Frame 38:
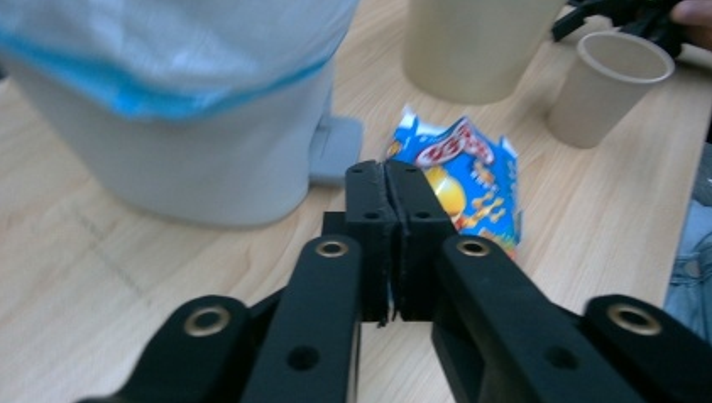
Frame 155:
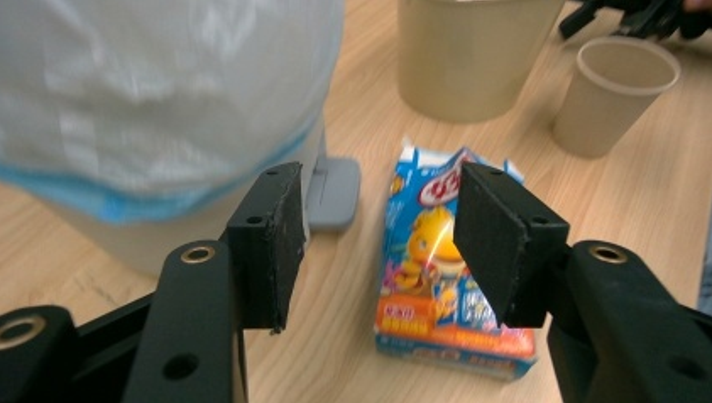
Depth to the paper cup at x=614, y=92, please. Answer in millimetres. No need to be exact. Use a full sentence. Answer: The camera is separated from the paper cup at x=614, y=92 by 276 millimeters.
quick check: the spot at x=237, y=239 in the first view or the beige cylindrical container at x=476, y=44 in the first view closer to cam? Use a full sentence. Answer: The nearer to the camera, of the spot at x=237, y=239 in the first view and the beige cylindrical container at x=476, y=44 in the first view, is the spot at x=237, y=239 in the first view.
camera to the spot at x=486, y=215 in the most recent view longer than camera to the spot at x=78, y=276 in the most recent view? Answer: no
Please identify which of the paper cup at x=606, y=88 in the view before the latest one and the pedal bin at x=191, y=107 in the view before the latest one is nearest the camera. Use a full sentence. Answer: Measured from the camera, the closer of the paper cup at x=606, y=88 in the view before the latest one and the pedal bin at x=191, y=107 in the view before the latest one is the pedal bin.
